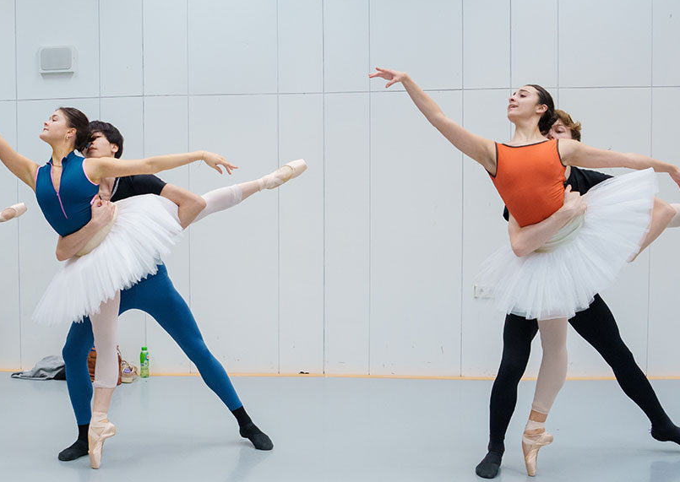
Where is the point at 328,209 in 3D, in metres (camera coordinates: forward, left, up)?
(4.67, 0.08, 0.22)

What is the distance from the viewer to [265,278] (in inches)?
186

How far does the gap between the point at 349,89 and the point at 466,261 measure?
146 centimetres

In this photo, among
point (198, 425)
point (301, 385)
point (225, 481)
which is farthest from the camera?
point (301, 385)

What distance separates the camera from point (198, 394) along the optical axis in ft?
13.7

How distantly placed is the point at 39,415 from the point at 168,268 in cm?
136

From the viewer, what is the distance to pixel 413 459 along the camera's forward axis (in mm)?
2912

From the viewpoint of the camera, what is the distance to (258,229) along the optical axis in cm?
471

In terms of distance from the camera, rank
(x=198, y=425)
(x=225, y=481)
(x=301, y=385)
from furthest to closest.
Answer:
(x=301, y=385) > (x=198, y=425) > (x=225, y=481)

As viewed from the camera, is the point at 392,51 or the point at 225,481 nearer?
the point at 225,481

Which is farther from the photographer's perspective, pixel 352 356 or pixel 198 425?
pixel 352 356

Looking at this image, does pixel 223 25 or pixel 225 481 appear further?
pixel 223 25

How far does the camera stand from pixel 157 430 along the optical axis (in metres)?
3.39

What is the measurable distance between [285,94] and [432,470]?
9.40 feet

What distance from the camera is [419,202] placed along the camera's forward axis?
4602 mm

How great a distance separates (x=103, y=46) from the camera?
15.7ft

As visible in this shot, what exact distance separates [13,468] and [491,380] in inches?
116

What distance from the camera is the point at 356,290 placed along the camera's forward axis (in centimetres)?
466

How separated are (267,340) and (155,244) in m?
2.05

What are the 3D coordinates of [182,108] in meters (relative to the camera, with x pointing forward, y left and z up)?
(4.74, 1.12, 0.95)

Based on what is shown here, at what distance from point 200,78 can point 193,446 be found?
105 inches

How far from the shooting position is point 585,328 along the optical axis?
282 cm

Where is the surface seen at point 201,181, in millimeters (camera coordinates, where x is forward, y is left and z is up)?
(4754, 991, 429)
